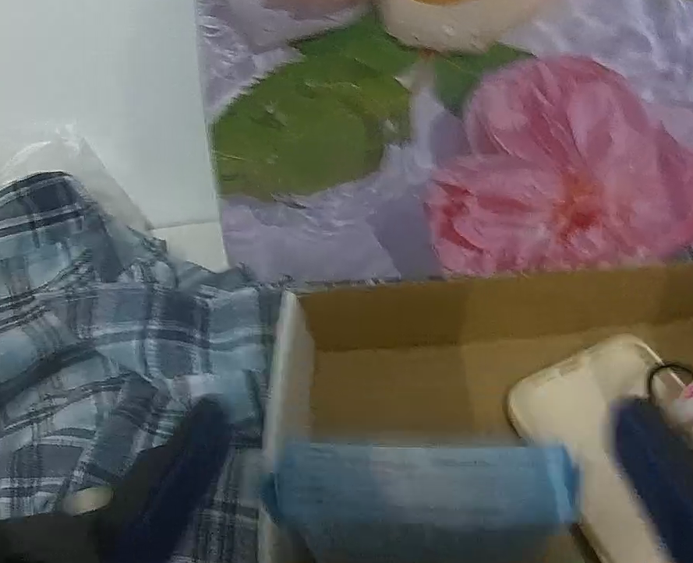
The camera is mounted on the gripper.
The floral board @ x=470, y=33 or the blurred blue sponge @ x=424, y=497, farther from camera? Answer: floral board
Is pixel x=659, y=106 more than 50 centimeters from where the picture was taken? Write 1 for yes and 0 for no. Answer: 0
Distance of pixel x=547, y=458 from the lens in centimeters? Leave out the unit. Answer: 10.6
